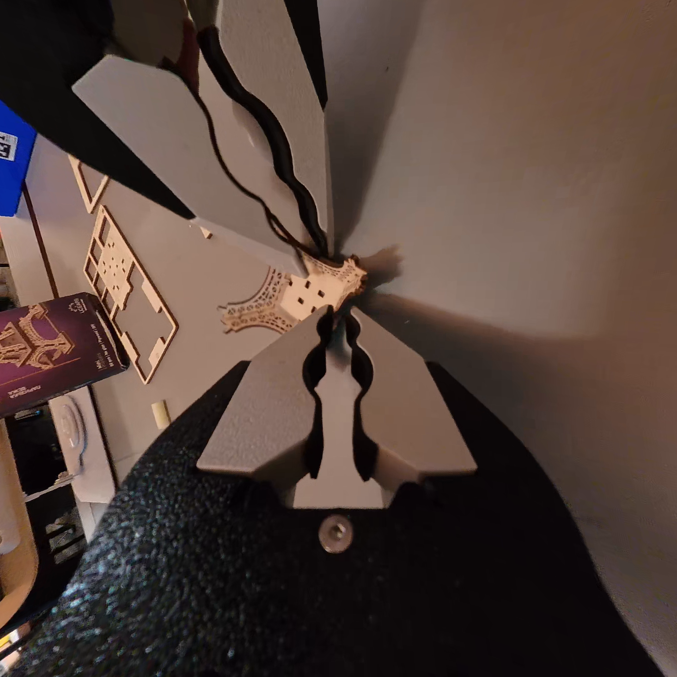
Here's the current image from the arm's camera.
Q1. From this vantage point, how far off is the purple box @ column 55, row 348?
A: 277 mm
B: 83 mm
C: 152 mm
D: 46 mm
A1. A

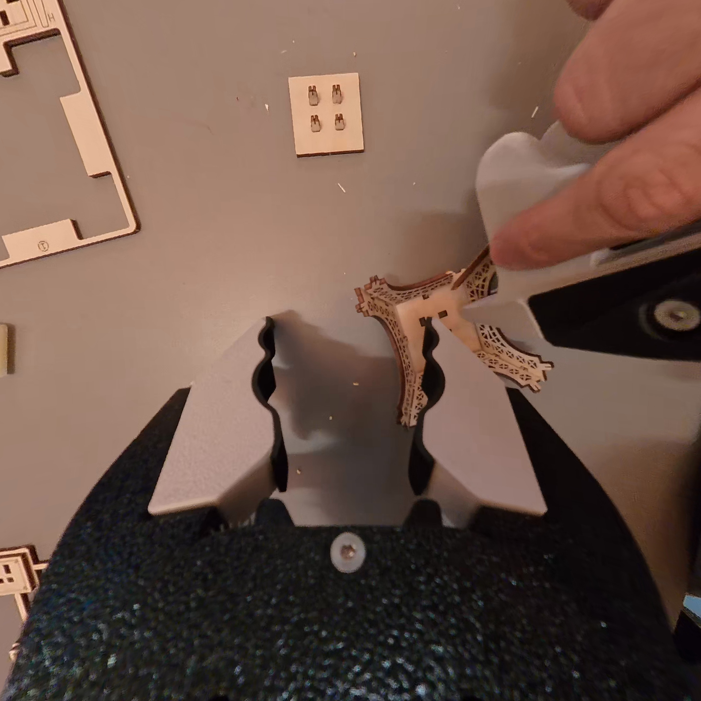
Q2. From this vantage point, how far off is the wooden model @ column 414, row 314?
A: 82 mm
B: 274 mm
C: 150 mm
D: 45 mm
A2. C

